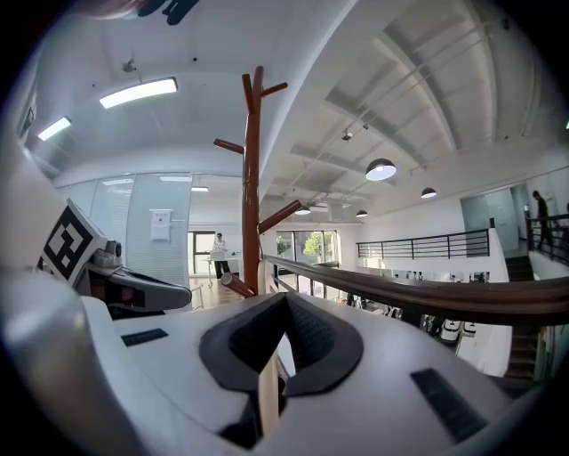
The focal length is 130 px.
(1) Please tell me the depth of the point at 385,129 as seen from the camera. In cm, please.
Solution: 245.8
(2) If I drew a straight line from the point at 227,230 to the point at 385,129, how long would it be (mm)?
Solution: 5620
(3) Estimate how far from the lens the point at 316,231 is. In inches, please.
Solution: 253.1
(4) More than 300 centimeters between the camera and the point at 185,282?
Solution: no
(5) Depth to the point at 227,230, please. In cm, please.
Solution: 450.8
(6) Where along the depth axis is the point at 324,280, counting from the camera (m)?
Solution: 0.611
